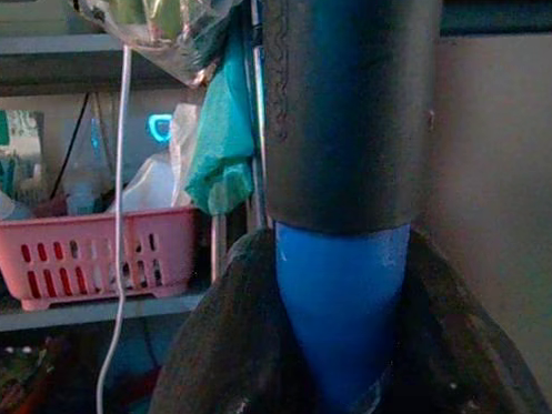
Of the point at x=93, y=125 and the blue handle at x=342, y=292, the camera is closer to the blue handle at x=342, y=292.
Straight-line distance, the blue handle at x=342, y=292 to the point at x=152, y=138: 947 mm.
The point at x=77, y=163 has a depth from the camera of 963 mm.
Subtracting the depth of the point at x=405, y=222 from that of the point at x=104, y=131 gives 898 mm.
The point at x=93, y=125 and the point at x=405, y=222 sit about 995 mm from each other.
In the real scene, the point at x=104, y=131 and the point at x=312, y=366 are separated by 981 mm, point to point.
